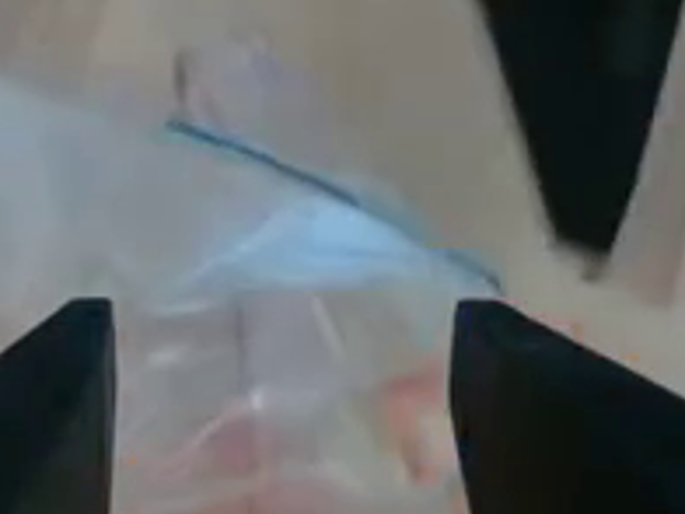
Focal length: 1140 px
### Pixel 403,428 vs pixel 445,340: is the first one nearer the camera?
no

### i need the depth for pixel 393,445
0.272 meters

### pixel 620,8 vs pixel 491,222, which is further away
pixel 491,222

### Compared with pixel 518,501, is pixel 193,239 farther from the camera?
yes

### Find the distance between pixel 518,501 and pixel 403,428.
0.195 meters

